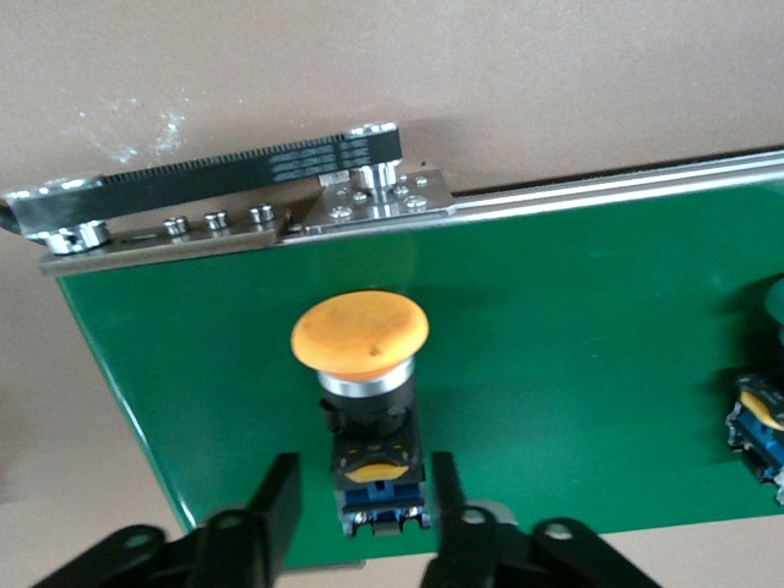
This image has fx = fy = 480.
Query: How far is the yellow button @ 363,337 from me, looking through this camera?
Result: 14.0 cm
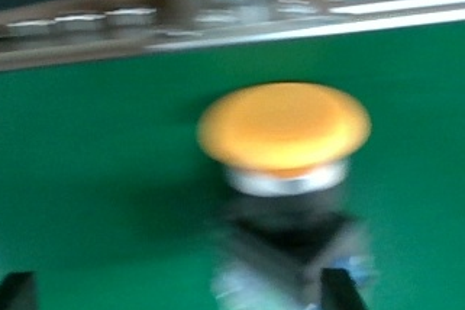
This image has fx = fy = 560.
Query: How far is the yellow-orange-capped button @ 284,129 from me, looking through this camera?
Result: 16.1 cm
